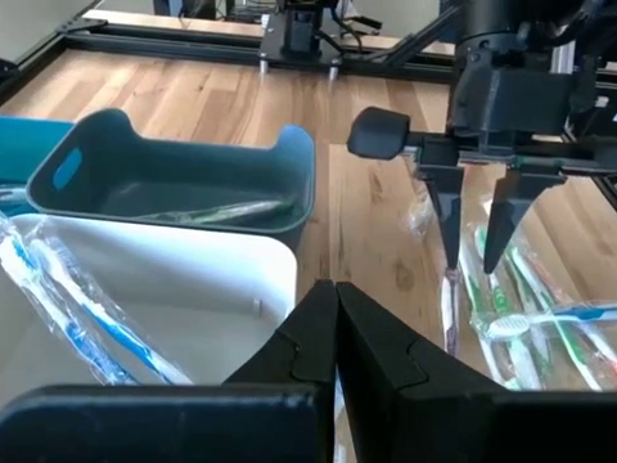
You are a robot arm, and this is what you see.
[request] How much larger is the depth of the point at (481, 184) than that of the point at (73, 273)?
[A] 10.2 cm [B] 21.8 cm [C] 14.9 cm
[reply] B
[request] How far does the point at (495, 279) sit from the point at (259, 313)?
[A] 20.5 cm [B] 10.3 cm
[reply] A
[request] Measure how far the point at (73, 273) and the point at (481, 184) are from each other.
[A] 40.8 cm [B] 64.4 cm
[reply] A
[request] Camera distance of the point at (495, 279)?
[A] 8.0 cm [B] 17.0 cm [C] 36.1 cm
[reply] C
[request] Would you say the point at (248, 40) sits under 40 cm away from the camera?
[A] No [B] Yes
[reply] A
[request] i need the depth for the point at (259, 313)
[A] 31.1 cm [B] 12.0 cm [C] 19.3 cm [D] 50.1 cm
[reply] A
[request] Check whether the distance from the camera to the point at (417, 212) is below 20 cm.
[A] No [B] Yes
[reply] A
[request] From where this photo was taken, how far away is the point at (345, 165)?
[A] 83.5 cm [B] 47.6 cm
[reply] B
